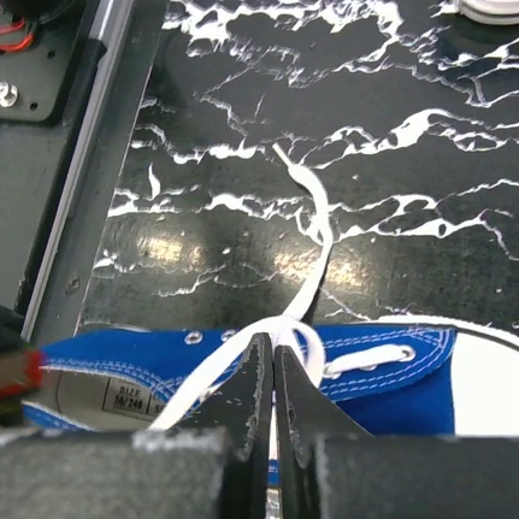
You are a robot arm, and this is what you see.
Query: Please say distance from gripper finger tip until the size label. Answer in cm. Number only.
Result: 12.8
